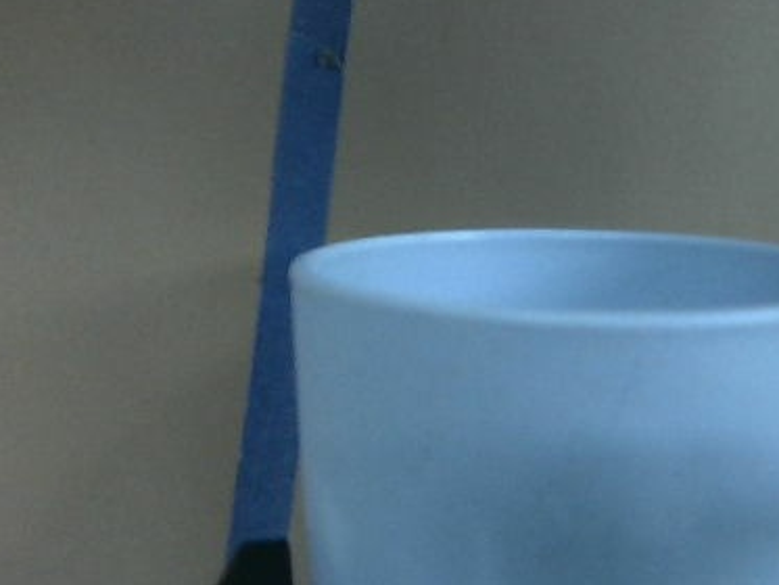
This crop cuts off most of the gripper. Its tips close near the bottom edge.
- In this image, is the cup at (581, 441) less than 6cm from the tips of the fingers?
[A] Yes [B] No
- A
